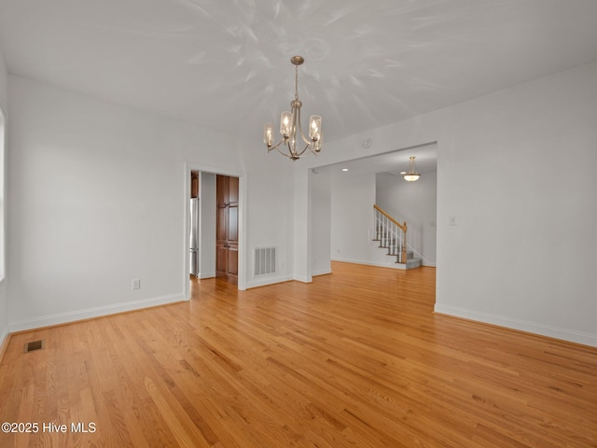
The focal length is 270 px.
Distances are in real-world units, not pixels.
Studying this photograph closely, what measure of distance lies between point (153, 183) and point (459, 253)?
451cm

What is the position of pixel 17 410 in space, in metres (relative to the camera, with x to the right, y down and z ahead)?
(-1.86, 1.23, 1.81)

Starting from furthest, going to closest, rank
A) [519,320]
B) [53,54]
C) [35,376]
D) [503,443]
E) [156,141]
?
[156,141]
[519,320]
[53,54]
[35,376]
[503,443]

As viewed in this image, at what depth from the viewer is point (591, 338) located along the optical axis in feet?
9.24

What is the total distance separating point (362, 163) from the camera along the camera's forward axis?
7.18 metres

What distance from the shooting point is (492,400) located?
6.31 ft

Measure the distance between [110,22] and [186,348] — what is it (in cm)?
297

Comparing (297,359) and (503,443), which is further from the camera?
(297,359)

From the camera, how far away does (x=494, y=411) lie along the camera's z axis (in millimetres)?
1813

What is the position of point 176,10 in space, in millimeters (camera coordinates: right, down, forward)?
(-952, -1667, 2135)

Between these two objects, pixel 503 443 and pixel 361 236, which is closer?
pixel 503 443

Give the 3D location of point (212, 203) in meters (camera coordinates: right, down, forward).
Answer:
(-2.06, -0.50, 6.53)

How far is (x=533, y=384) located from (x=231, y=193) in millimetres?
5464

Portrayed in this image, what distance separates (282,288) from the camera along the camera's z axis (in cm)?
528

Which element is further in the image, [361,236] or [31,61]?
[361,236]

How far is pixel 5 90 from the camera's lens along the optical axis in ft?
9.57

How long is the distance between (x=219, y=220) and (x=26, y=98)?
3.82 meters

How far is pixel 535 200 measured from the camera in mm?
3158

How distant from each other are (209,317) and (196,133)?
298 cm

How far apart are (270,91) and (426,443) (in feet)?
11.8

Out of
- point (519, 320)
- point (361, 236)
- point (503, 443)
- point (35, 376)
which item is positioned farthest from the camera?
point (361, 236)

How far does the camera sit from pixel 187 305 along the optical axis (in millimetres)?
4172

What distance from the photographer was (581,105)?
2.92 m
